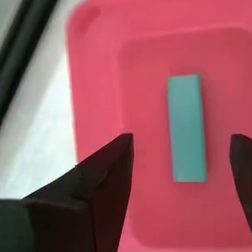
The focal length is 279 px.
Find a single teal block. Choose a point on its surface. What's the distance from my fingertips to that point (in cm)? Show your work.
Where the fingertips would meet: pixel (174, 149), depth ≈ 11.0 cm
Single teal block: pixel (188, 127), depth ≈ 19.5 cm
Forward = object depth − fingertip depth = 19.5 − 11.0 = 8.5 cm
Right of the fingertips ≈ 1.8 cm
Down from the fingertips ≈ 0.0 cm
Straight-line distance = √(forward² + right² + down²) = √(8.5² + 1.8² + 0.0²) = 8.7 cm
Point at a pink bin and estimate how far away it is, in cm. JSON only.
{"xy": [103, 72], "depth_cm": 21.1}
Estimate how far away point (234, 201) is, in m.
0.204
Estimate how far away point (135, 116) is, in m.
0.219
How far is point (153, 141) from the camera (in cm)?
21.6
